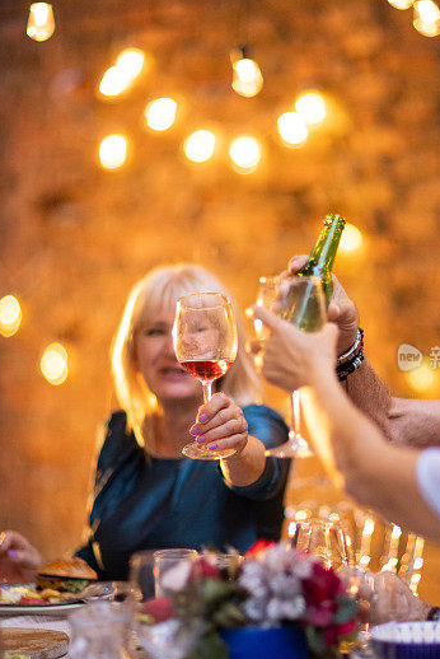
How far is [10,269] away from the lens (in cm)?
480

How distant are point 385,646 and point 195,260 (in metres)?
3.13

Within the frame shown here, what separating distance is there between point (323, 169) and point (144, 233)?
771 mm

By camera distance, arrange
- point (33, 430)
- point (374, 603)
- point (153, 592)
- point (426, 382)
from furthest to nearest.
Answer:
point (33, 430)
point (426, 382)
point (374, 603)
point (153, 592)

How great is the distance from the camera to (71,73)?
4.71 meters

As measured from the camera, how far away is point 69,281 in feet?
15.4

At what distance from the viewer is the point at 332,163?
4.22 metres

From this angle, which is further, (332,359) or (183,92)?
(183,92)

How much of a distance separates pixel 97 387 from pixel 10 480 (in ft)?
1.83

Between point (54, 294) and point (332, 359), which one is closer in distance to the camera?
point (332, 359)

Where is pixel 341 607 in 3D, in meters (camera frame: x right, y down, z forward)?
(0.14, 0.33, 1.37)

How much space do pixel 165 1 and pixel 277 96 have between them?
63 cm

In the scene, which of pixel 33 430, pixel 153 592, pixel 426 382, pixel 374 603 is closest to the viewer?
pixel 153 592

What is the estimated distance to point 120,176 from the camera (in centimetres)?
462

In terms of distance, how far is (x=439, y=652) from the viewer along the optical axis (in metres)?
1.40

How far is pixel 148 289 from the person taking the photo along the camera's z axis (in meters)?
2.88

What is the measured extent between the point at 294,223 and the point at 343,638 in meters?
2.98

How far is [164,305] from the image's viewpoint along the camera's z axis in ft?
9.32

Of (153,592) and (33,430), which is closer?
(153,592)

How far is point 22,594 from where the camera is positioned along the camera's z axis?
7.60ft

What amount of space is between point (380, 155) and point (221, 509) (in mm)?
1890

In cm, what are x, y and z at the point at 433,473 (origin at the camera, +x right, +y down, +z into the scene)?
(22, 15, 119)

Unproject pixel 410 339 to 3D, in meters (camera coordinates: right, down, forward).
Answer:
(0.66, 0.03, 4.05)
